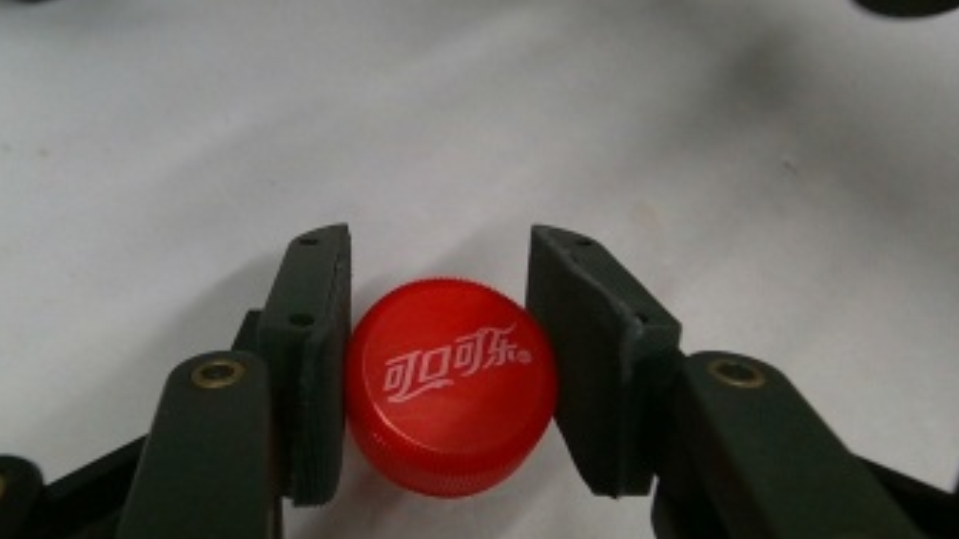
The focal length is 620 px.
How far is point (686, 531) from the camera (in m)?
0.073
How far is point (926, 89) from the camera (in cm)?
22.1
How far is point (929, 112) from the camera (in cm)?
21.7
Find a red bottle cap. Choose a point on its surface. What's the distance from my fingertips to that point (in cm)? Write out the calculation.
Where the fingertips would meet: pixel (452, 285), depth ≈ 11.2 cm
Red bottle cap: pixel (449, 392), depth ≈ 9.0 cm
Ahead = object depth − fingertip depth = 9.0 − 11.2 = -2.2 cm
Right of the fingertips ≈ -0.2 cm
Down from the fingertips ≈ 1.5 cm
Total distance = √(ahead² + right² + down²) = √((-2.2)² + (-0.2)² + 1.5²) = 2.7 cm
